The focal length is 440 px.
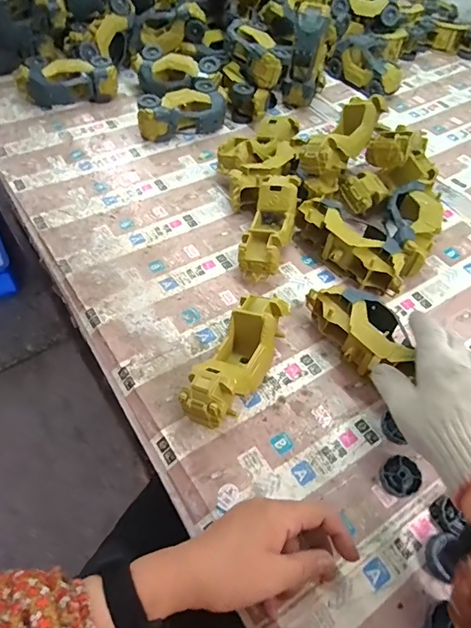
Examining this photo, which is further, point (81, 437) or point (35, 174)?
point (81, 437)

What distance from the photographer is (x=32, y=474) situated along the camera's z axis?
1.159m

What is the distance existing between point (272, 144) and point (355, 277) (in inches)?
10.70

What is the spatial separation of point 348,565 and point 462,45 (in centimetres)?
114.8

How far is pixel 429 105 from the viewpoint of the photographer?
0.896 m

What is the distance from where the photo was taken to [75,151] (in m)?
0.734

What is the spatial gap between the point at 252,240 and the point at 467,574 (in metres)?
0.409

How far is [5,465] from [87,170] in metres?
0.868

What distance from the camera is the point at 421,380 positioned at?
1.278 feet

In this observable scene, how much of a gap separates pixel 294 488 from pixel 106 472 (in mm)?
879

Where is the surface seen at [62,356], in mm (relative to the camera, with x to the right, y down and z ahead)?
(-500, 122, 1268)

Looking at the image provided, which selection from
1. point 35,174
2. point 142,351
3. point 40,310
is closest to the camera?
point 142,351

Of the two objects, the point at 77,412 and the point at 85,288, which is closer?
the point at 85,288

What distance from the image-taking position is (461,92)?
0.936 metres

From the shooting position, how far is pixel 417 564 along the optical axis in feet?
1.301

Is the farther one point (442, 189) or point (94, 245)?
point (442, 189)

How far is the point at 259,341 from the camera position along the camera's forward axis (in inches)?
18.57

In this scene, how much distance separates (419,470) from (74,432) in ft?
3.276

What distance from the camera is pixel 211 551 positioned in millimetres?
341

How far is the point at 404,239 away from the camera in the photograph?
1.865 ft

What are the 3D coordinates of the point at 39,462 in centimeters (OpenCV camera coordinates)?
(-52.3, 39.7, 116.9)

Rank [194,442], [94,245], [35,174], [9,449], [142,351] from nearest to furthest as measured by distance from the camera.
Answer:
[194,442], [142,351], [94,245], [35,174], [9,449]

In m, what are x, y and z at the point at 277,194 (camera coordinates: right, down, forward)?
(0.059, -0.166, 0.607)
